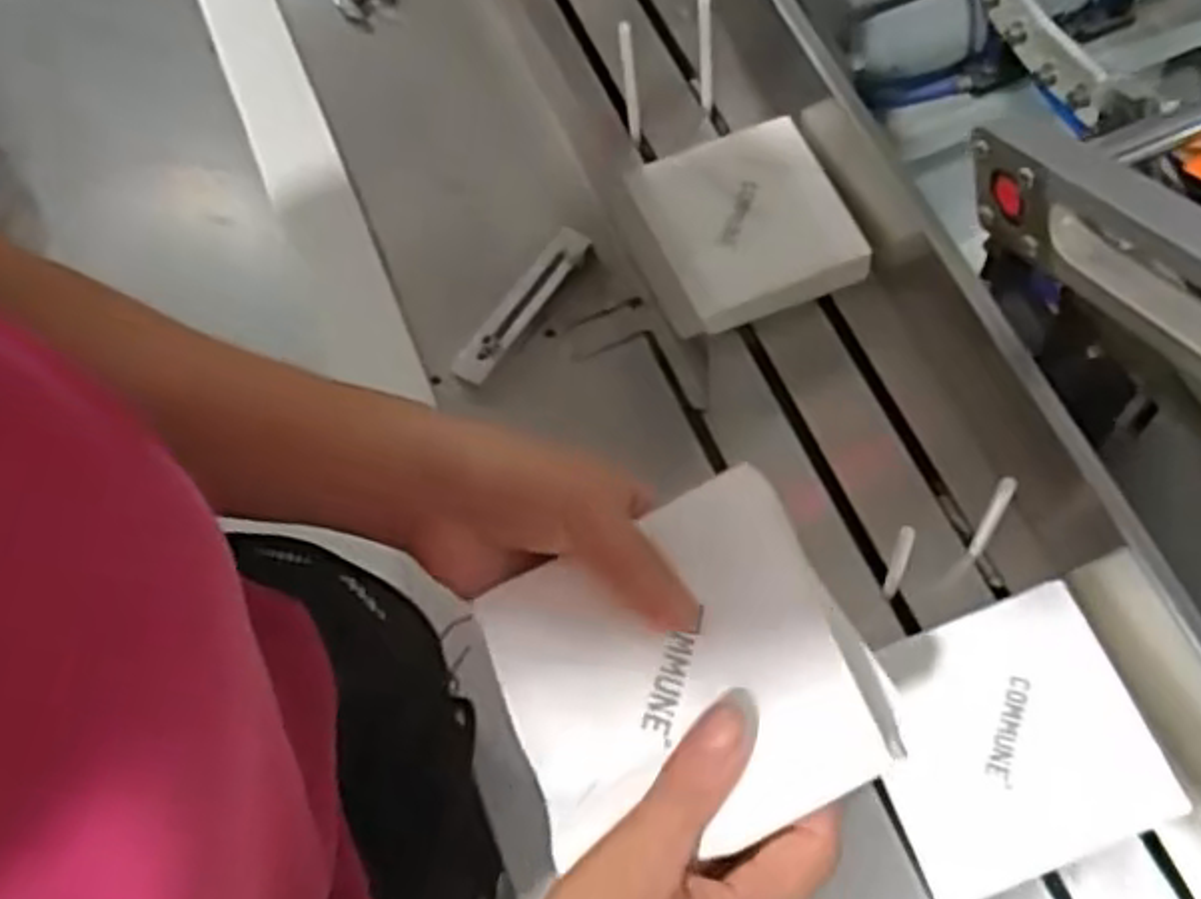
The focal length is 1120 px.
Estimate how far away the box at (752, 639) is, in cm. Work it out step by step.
Opposite edges: (548, 832), (878, 666)
Physical span ≈ 12.9 cm
Span in the image = sqrt((878 - 548)^2 + (832 - 666)^2) = 369 px
Depth = focal length * physical span / span in the image = 1120 * 12.9 / 369 = 39.2 cm
